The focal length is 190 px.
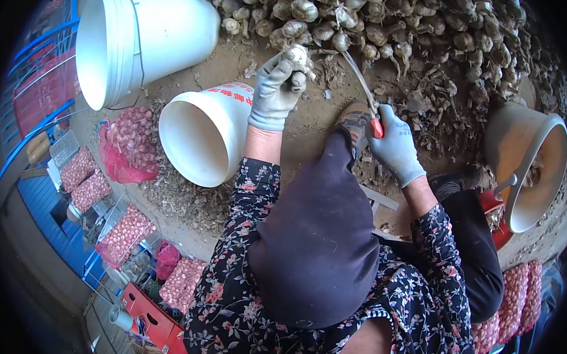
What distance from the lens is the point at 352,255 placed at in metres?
0.14

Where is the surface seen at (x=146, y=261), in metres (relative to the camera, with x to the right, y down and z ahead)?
(-3.051, 1.846, 3.191)

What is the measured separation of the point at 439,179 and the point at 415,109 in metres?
0.24

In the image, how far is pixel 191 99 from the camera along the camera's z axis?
363mm

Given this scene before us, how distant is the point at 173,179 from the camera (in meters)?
0.92

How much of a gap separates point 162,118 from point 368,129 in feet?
1.57

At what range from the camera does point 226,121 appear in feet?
1.26

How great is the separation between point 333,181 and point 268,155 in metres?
0.15

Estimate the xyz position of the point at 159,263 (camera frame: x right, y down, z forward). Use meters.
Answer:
(-1.602, 1.112, 1.941)

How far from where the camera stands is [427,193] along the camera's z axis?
0.841 feet

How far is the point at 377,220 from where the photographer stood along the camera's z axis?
67.1cm

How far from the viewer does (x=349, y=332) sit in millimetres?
117

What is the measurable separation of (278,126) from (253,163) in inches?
3.15

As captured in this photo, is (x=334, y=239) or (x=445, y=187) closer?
(x=334, y=239)

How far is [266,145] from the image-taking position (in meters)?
0.33

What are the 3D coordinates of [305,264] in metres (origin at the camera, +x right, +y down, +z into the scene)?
(0.015, 0.063, 0.129)

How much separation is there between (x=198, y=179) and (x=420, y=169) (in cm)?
53.9

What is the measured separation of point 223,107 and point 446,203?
66.2cm

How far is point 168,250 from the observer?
186.9 centimetres

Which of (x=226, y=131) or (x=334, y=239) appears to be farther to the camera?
(x=226, y=131)
